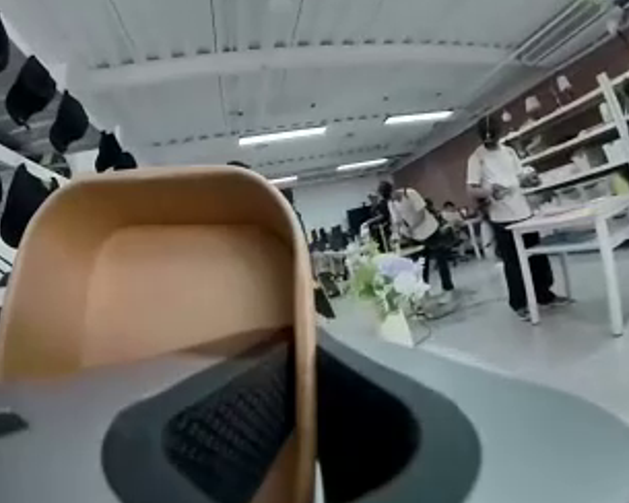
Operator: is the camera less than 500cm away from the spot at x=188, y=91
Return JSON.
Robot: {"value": true}
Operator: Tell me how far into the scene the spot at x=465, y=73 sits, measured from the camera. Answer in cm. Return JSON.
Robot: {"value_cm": 356.4}
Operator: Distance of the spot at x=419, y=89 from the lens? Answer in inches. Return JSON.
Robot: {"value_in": 153.0}
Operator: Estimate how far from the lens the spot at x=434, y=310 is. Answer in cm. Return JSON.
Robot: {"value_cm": 329.2}
